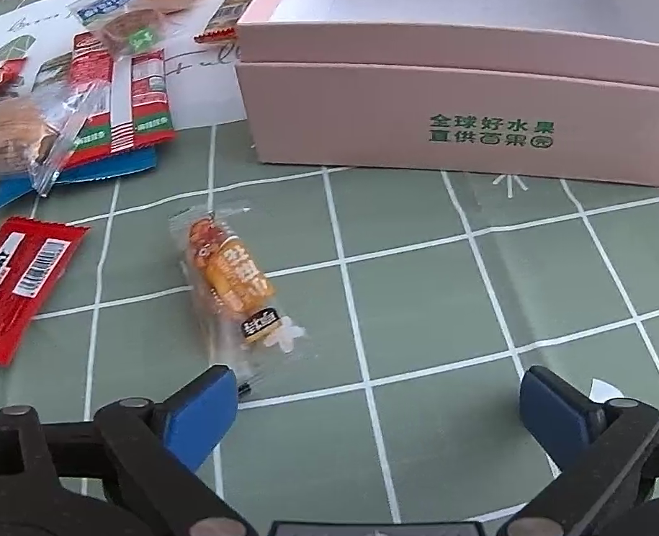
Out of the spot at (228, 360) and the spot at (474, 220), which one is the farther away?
the spot at (474, 220)

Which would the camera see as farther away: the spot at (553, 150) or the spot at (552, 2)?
the spot at (552, 2)

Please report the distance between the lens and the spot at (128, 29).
271 millimeters

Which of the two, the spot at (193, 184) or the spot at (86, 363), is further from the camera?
the spot at (193, 184)

